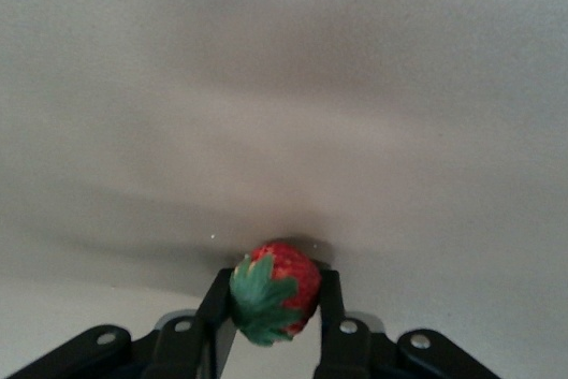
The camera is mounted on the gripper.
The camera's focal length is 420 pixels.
estimated width of the strawberry (mm): 29
